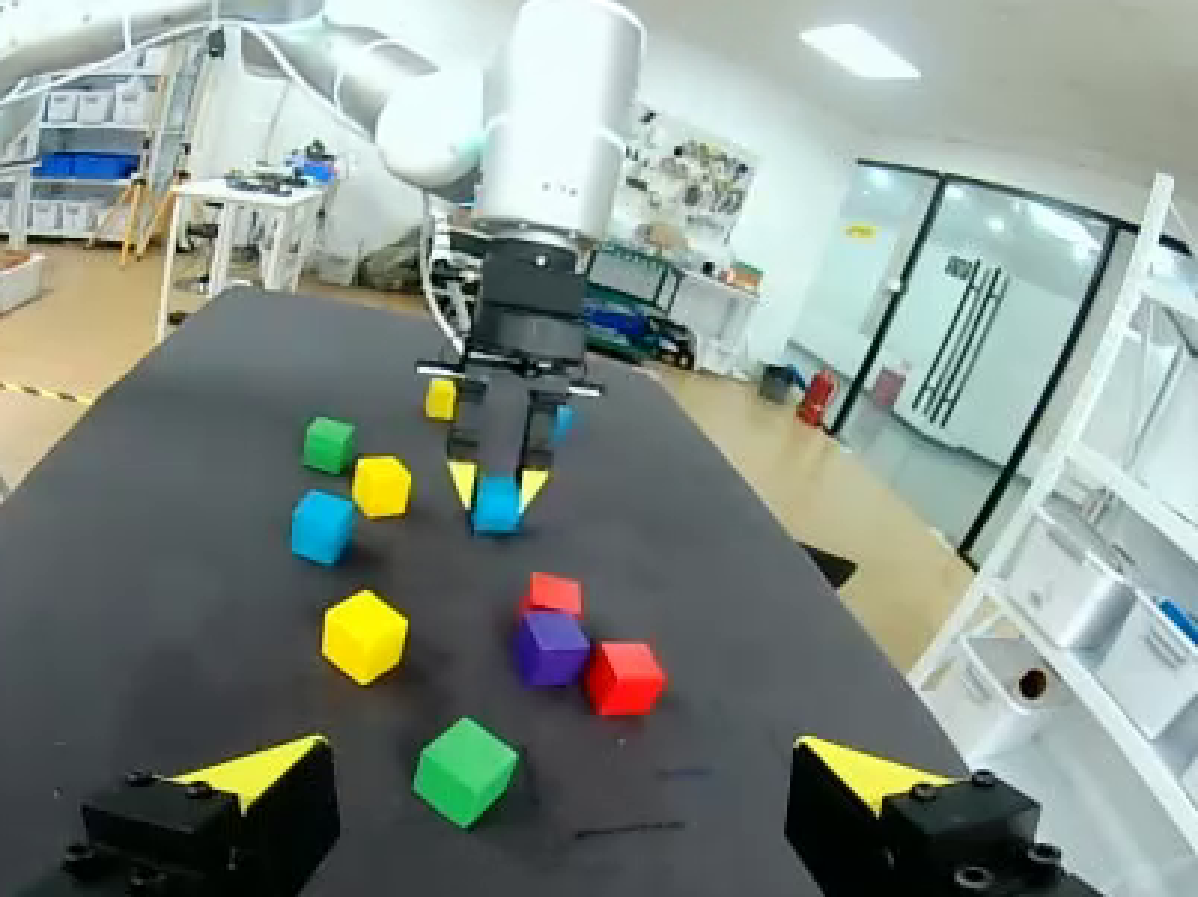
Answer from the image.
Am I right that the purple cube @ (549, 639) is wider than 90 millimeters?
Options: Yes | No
No

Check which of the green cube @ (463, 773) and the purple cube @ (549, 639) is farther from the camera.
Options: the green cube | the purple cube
the purple cube

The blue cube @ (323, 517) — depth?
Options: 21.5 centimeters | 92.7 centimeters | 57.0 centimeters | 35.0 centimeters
35.0 centimeters

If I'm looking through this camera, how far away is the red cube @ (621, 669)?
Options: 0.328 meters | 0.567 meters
0.328 meters

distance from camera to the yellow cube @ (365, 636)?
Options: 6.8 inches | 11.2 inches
11.2 inches

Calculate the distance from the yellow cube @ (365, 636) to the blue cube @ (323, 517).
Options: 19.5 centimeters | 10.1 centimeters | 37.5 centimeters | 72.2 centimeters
10.1 centimeters

